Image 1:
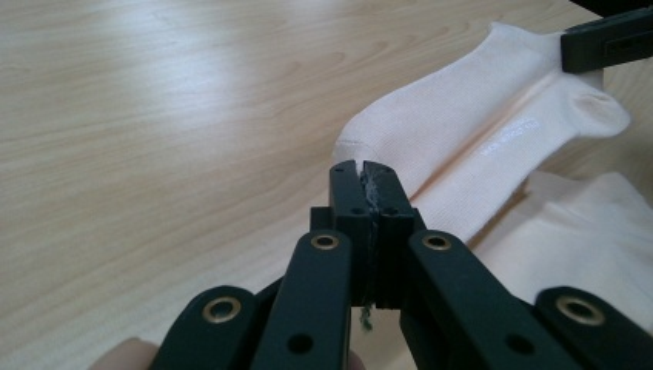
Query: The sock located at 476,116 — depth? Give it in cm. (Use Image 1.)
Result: 14.8cm or so.
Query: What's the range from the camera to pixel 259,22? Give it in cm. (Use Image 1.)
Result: It's about 28.6cm away.
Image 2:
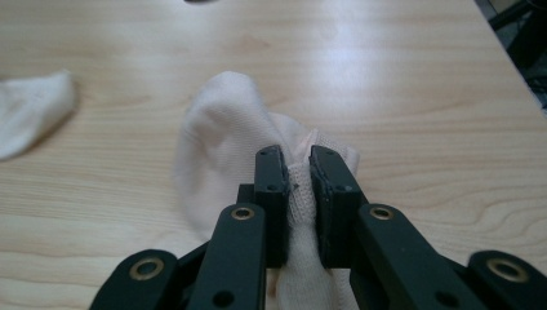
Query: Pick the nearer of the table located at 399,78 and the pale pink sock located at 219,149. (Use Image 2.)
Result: Should be the pale pink sock.
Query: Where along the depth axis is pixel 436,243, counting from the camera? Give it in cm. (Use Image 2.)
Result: 12.4cm, roughly.
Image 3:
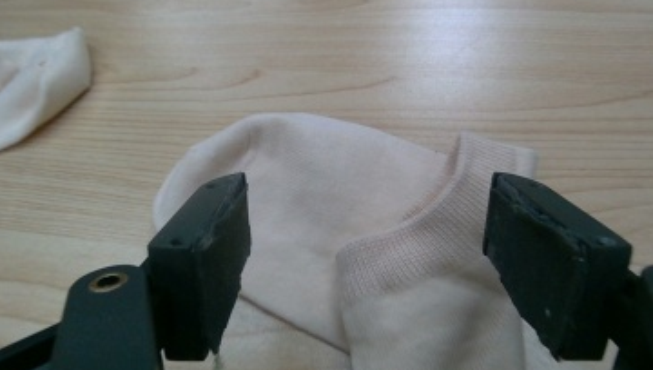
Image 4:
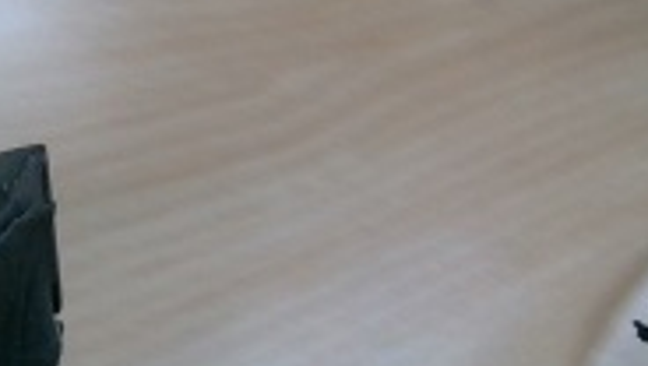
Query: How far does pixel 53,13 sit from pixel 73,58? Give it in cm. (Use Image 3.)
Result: They're about 7.9cm apart.
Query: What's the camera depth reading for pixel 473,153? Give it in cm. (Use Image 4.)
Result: About 19.8cm from the camera.
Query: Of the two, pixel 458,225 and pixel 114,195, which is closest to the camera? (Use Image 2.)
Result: Should be pixel 458,225.
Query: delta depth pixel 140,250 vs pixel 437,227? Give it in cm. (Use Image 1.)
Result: Roughly 4.1cm farther from the camera.
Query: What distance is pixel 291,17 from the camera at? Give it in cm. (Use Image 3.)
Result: Estimated at 21.4cm.
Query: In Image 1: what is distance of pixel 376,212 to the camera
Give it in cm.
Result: I'd estimate 8.2cm.
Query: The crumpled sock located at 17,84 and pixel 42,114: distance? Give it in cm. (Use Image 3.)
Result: Somewhere around 2.1cm.
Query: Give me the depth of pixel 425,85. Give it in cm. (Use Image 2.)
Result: Its depth is about 18.4cm.
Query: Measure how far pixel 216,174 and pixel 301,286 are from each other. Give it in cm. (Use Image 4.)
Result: Estimated: 3.3cm.
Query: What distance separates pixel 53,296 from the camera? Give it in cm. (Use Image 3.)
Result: Approximately 13.8cm.
